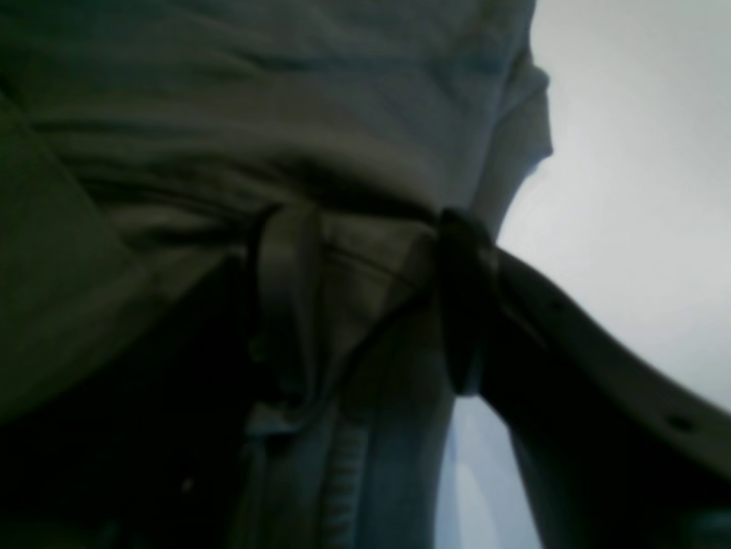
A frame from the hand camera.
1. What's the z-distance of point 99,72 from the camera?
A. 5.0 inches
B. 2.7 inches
A. 5.0 inches
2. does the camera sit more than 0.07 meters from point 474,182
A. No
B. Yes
B. Yes
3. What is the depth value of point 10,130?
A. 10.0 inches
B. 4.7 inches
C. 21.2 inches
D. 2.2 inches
B. 4.7 inches
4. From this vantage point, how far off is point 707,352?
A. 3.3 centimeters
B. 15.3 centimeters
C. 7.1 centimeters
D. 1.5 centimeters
B. 15.3 centimeters
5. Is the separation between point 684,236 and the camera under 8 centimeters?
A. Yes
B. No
B. No
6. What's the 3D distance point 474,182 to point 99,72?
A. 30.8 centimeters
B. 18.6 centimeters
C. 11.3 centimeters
C. 11.3 centimeters
